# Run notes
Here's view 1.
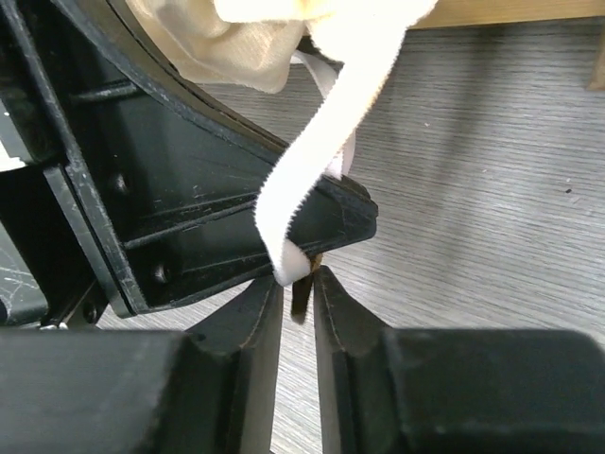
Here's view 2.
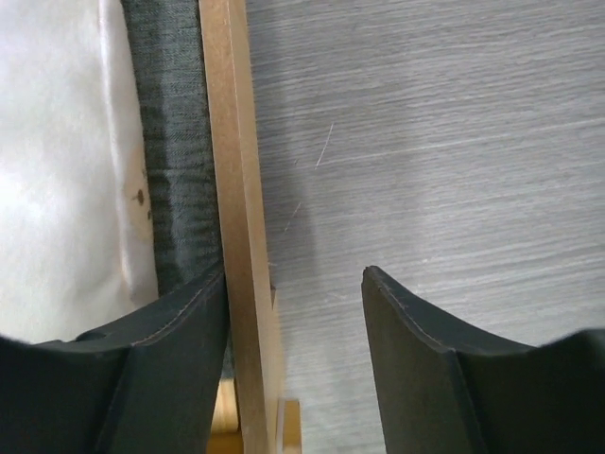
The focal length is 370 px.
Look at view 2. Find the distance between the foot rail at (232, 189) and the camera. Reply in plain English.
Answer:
The foot rail at (232, 189) sits about 132mm away.
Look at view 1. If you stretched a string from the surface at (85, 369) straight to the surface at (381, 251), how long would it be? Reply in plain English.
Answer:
~189mm
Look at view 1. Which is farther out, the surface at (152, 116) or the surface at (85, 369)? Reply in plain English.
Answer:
Probably the surface at (152, 116).
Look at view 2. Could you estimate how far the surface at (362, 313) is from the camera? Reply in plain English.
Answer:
Its depth is about 238mm.
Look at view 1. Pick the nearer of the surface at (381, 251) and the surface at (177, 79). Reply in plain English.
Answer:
The surface at (177, 79), by the look of it.
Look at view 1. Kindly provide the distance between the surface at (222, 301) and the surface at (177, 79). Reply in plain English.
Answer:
It's about 205mm.
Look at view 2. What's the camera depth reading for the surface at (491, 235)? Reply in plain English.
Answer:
Estimated at 236mm.
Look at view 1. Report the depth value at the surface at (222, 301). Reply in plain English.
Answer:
277mm, roughly.
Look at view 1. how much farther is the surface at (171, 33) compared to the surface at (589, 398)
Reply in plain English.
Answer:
96mm farther.
